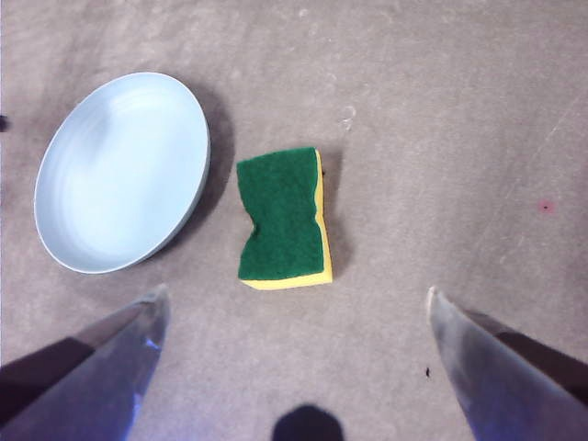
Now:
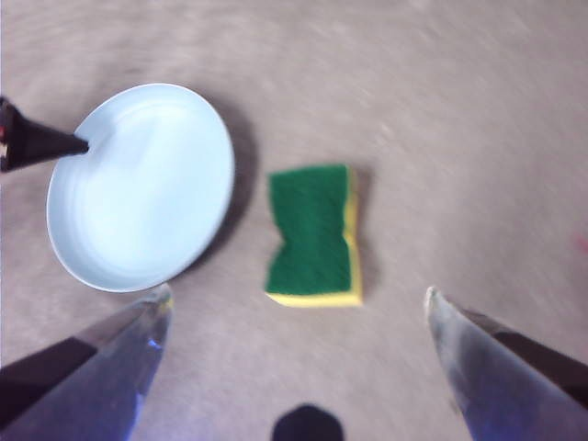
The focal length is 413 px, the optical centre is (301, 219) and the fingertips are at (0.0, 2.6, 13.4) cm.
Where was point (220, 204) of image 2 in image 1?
[195, 191]
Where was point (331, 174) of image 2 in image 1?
[299, 157]
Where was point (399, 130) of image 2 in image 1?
[365, 110]
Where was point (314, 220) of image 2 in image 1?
[285, 205]
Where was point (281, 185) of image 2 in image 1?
[251, 171]
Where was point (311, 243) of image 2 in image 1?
[281, 227]
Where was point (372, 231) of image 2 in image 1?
[342, 211]
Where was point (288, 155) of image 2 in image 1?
[257, 142]
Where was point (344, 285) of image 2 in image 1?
[316, 265]
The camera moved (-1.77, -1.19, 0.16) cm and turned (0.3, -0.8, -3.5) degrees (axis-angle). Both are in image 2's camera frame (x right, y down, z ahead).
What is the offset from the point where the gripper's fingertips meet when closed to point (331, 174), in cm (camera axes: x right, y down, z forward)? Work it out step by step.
Match in image 1: (299, 157)
Lens distortion: small
Corrected for the turn = (299, 157) rotated by (-0.3, 0.8, 3.5) degrees = (308, 159)
Shift in x = 308 − 331 = -23 px
Pixels from centre = 308 − 301 = 7 px
Depth = (focal length × move right − pixels from centre × move ahead) / shift = (413 × (-1.77) − 7 × 0.16) / (-23) = (-731.01 − 1.12) / (-23) = -732.13 / (-23) = 31.8 cm
Right of the camera = (x − centre x) × depth / focal length = (331 − 301) × 31.8 / 413 = 2.3 cm
Down from the camera = (y − centre y) × depth / focal length = (174 − 219) × 31.8 / 413 = -3.5 cm
Offset = (right, down, depth) − fingertips = (2.3, -3.5, 31.8) − (0.0, 2.6, 13.4) = (2.3, -6.1, 18.4) cm
Would the fingertips close on that exact spot? no
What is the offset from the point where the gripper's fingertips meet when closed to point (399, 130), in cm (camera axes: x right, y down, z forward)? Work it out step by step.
Match in image 1: (365, 110)
Lens distortion: small
Corrected for the turn = (365, 110) rotated by (-0.3, 0.8, 3.5) degrees = (377, 116)
Shift in x = 377 − 399 = -22 px
Pixels from centre = 377 − 301 = 76 px
Depth = (focal length × move right − pixels from centre × move ahead) / shift = (413 × (-1.77) − 76 × 0.16) / (-22) = (-731.01 − 12.16) / (-22) = -743.17 / (-22) = 33.8 cm
Right of the camera = (x − centre x) × depth / focal length = (399 − 301) × 33.8 / 413 = 8.0 cm
Down from the camera = (y − centre y) × depth / focal length = (130 − 219) × 33.8 / 413 = -7.3 cm
Offset = (right, down, depth) − fingertips = (8.0, -7.3, 33.8) − (0.0, 2.6, 13.4) = (8.0, -9.9, 20.4) cm
Would the fingertips close on that exact spot? no
